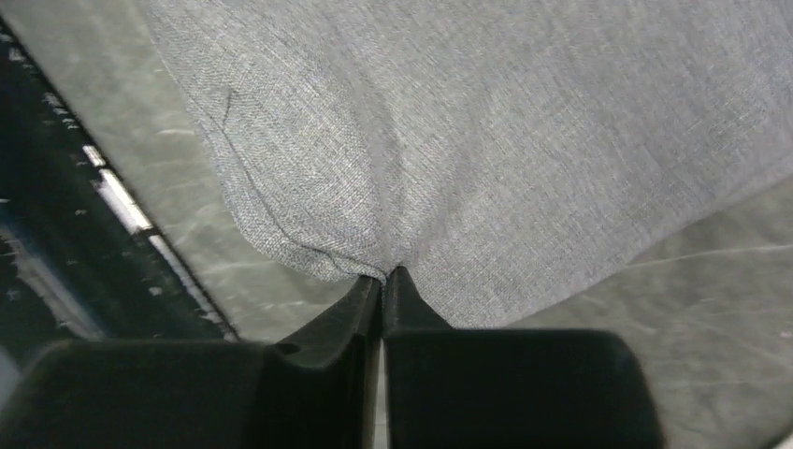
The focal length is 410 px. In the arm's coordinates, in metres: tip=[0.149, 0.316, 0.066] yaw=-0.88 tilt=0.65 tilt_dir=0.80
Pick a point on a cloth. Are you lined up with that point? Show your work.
Cloth: pixel (480, 142)
Going straight down, the gripper lands at: (398, 245)
Offset right in the picture ≈ 0.037 m
Offset up in the picture ≈ 0.046 m
Picture right, in the arm's axes = (cos(yaw), sin(yaw)) = (cos(-0.88), sin(-0.88)) = (0.637, -0.771)
Picture up, in the arm's axes = (-sin(yaw), cos(yaw)) = (0.771, 0.637)
Move = offset right × picture right + offset up × picture up = 0.037 × (0.637, -0.771) + 0.046 × (0.771, 0.637) = (0.059, 0.001) m
Target = tip + move = (0.149, 0.316) + (0.059, 0.001) = (0.208, 0.317) m
Length of the move = √(0.059² + 0.001²) = 0.059 m
Lined up (within 0.02 m)? 0.059 ≥ 0.02, so no
